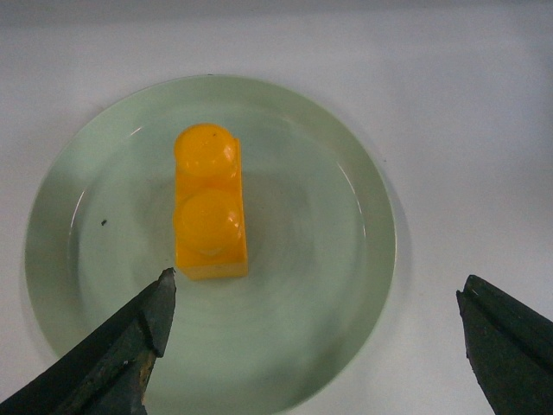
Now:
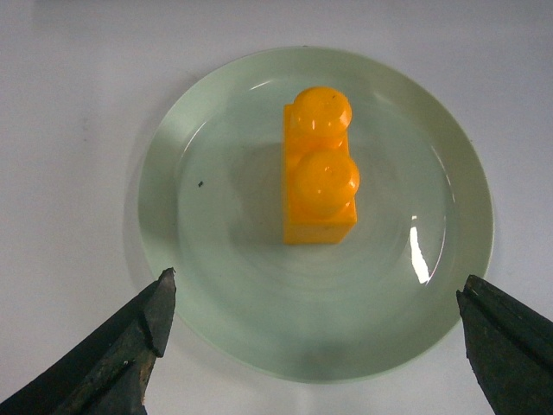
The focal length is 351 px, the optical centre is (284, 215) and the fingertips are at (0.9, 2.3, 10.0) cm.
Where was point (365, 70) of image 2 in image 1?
[275, 96]
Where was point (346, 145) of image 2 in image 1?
[239, 179]
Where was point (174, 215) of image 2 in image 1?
[74, 258]
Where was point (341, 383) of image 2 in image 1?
out of view
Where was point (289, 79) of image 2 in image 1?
[198, 107]
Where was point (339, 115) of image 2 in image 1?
[220, 153]
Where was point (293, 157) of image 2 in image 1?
[181, 196]
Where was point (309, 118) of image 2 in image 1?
[190, 158]
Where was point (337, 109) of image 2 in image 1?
[218, 147]
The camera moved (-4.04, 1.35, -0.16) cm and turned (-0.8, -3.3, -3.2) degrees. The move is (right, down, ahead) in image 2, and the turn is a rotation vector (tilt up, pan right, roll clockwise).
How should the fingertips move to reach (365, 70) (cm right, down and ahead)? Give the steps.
In image 1: (275, 96)
Lens distortion: small
With the camera's turn undone = (275, 96) rotated by (0.8, 3.3, 3.2) degrees = (302, 91)
Parallax in x = 302 - 365 = -63 px
Pixels from centre = 302 - 284 = 18 px
Depth = (focal length * move right - pixels from centre * move ahead) / parallax = (351 * (-4.04) - 18 * (-0.16)) / (-63) = (-1418.04 - (-2.88)) / (-63) = -1415.16 / (-63) = 22.5 cm
Right of the camera ≈ 5.3 cm
Down from the camera ≈ -9.4 cm
From the fingertips = (right, down, depth) - fingertips = (5.3, -9.4, 22.5) - (0.9, 2.3, 10.0) = (4.4, -11.7, 12.5) cm
Would closing now pinch that exact spot? no
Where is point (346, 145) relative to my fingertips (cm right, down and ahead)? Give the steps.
In image 1: (239, 179)
Lens distortion: small
With the camera's turn undone = (239, 179) rotated by (0.8, 3.3, 3.2) degrees = (262, 172)
Parallax in x = 262 - 346 = -84 px
Pixels from centre = 262 - 284 = -22 px
Depth = (focal length * move right - pixels from centre * move ahead) / parallax = (351 * (-4.04) - (-22) * (-0.16)) / (-84) = (-1418.04 - 3.52) / (-84) = -1421.56 / (-84) = 16.9 cm
Right of the camera = (x - centre x) * depth / focal length = (346 - 284) * 16.9 / 351 = 3.0 cm
Down from the camera = (y - centre y) * depth / focal length = (145 - 215) * 16.9 / 351 = -3.4 cm
From the fingertips = (right, down, depth) - fingertips = (3.0, -3.4, 16.9) - (0.9, 2.3, 10.0) = (2.1, -5.7, 6.9) cm
Would closing now pinch that exact spot? no
